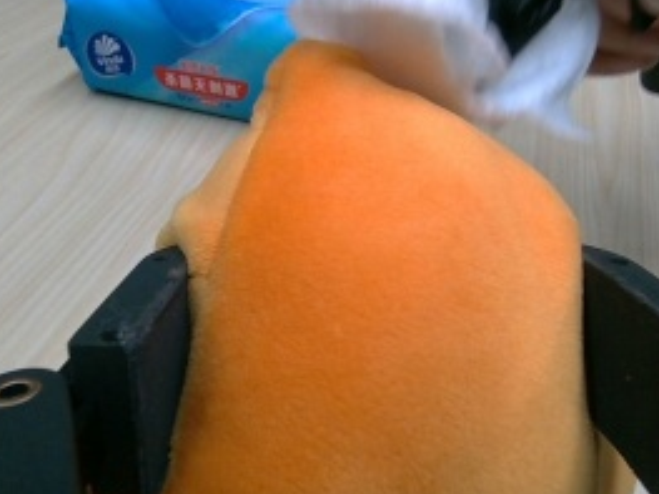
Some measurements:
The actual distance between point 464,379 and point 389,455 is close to 1.4 cm.
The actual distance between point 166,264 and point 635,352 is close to 7.1 cm.
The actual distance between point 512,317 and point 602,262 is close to 2.4 cm.
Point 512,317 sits 7.9 cm from the camera.
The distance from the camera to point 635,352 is 7.7 cm.
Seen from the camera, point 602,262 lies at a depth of 9.1 cm.
